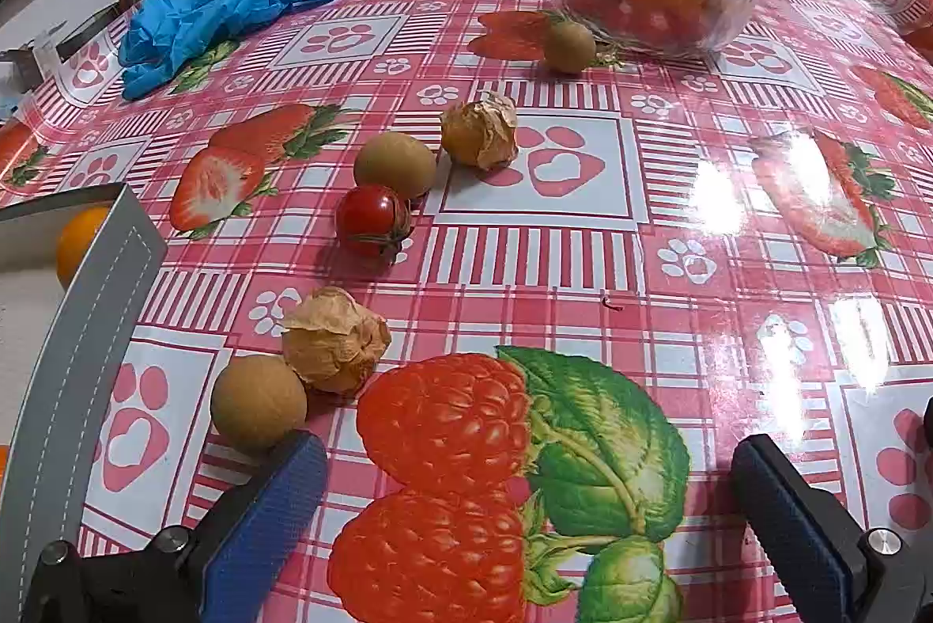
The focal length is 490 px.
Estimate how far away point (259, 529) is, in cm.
7.5
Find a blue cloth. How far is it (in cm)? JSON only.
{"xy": [170, 28], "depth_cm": 26.1}
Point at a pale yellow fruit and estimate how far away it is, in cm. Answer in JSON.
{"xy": [258, 393], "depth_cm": 9.8}
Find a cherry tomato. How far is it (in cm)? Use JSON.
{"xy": [372, 218], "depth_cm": 13.6}
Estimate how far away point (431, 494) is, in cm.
10.8
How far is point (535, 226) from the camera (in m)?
0.16
